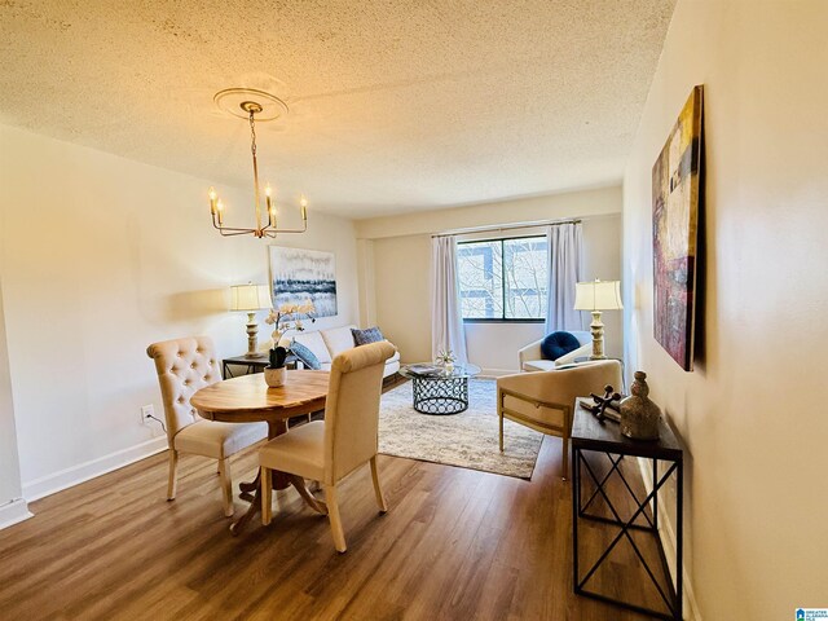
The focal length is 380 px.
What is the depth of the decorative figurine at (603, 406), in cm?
191.1
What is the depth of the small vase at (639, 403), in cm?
160.4
